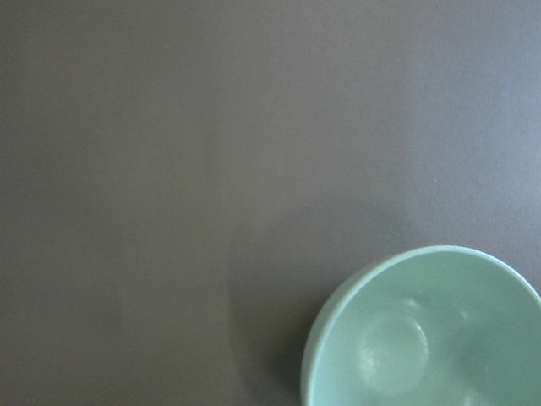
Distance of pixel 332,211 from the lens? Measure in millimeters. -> about 223 mm
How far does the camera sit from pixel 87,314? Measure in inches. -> about 7.6 in
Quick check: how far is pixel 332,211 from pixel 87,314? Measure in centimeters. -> about 13.8 cm
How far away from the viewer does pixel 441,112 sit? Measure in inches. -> about 9.5 in
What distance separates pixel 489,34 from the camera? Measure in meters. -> about 0.250 m
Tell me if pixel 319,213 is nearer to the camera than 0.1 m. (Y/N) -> N
